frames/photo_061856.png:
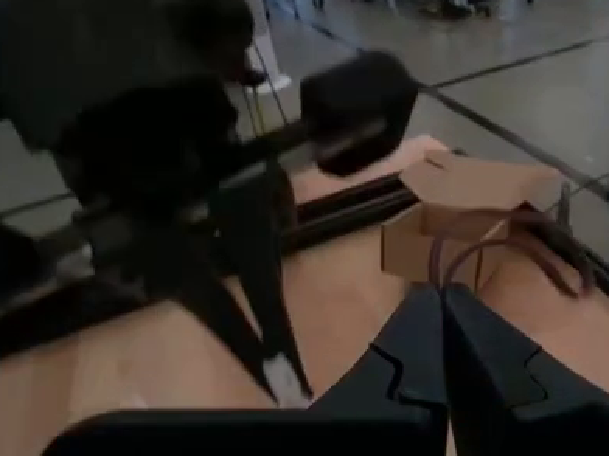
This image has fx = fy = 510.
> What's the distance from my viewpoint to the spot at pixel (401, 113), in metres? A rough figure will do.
0.20
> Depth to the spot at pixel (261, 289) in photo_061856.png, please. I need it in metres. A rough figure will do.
0.18
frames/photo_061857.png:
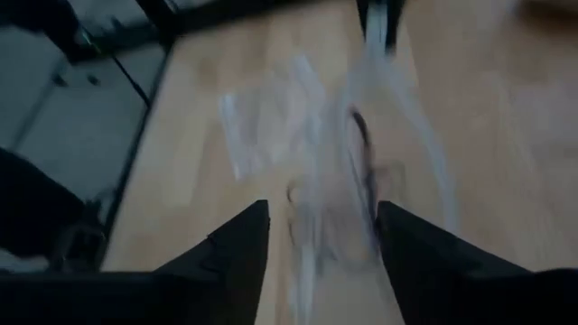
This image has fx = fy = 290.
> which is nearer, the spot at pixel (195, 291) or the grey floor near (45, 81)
spot at pixel (195, 291)
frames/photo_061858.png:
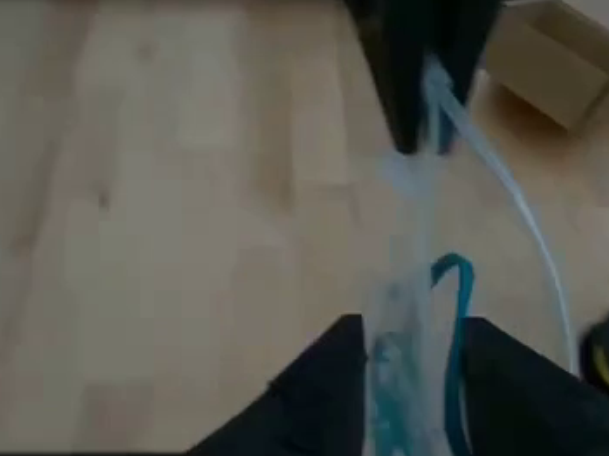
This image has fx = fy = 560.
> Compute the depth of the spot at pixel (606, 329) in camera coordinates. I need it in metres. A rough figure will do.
0.33
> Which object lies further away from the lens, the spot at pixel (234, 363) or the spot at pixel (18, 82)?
spot at pixel (18, 82)
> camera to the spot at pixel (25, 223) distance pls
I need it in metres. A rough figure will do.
0.40
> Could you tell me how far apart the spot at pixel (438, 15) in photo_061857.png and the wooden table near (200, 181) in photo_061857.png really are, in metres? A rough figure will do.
0.40
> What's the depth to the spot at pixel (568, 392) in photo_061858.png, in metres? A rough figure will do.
0.07
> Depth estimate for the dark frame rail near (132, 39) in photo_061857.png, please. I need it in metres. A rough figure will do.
0.61
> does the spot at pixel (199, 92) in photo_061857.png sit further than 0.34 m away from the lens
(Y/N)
Y
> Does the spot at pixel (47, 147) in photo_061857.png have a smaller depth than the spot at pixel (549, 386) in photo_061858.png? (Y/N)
N
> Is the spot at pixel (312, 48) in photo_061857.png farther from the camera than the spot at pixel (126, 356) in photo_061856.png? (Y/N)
N
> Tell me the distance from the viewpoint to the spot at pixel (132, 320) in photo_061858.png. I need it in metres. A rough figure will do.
0.36
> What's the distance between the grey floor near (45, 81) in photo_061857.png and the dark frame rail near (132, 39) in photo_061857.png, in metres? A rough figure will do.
2.17
